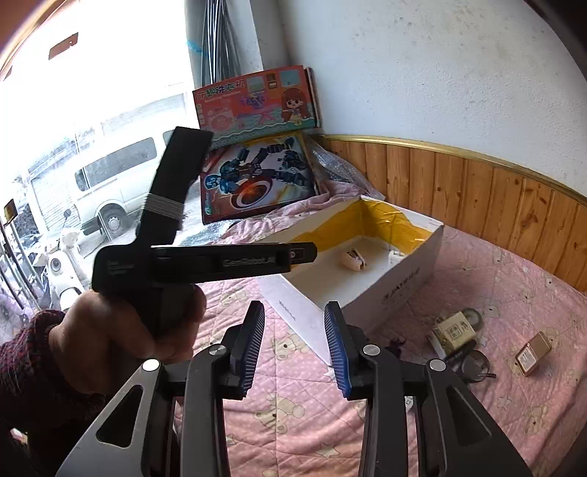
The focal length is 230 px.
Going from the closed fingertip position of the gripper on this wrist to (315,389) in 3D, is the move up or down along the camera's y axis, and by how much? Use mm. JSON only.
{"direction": "down", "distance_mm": 159}

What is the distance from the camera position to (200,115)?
75.0 centimetres

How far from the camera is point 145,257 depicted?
0.320 feet

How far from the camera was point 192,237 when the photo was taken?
0.725 meters

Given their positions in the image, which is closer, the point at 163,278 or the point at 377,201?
the point at 163,278

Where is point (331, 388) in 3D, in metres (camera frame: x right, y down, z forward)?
(0.053, 0.193, 0.268)

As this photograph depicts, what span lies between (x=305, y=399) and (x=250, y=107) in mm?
942

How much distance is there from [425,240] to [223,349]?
33.8 centimetres

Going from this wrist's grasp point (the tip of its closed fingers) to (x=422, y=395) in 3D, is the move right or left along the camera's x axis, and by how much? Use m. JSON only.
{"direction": "right", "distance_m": 0.045}

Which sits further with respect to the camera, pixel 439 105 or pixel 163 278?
pixel 439 105

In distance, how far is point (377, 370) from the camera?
0.066 m

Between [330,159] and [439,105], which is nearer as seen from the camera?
[439,105]

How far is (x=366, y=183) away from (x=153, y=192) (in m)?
0.781

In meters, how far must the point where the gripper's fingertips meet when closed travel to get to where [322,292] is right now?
0.316

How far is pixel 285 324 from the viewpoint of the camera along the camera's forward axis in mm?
380

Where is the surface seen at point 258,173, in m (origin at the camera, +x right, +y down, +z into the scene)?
(-0.129, -0.283, 0.807)

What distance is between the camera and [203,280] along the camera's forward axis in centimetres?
11.0

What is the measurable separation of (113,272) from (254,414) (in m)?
0.269

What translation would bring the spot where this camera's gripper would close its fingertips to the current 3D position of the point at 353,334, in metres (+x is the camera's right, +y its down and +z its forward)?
(0.025, 0.000, -0.038)

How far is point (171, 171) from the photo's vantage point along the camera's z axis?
11.1cm

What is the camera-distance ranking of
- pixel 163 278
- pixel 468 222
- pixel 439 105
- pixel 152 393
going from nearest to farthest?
1. pixel 152 393
2. pixel 163 278
3. pixel 439 105
4. pixel 468 222

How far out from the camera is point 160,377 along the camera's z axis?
0.058 m

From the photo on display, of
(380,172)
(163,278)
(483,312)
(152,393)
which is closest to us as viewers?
(152,393)

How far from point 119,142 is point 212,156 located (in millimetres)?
1820

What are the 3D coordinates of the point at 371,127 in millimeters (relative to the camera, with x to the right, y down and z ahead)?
(266, -411, 655)

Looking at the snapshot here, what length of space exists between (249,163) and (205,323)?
62.9 cm

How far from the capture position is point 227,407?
0.838 ft
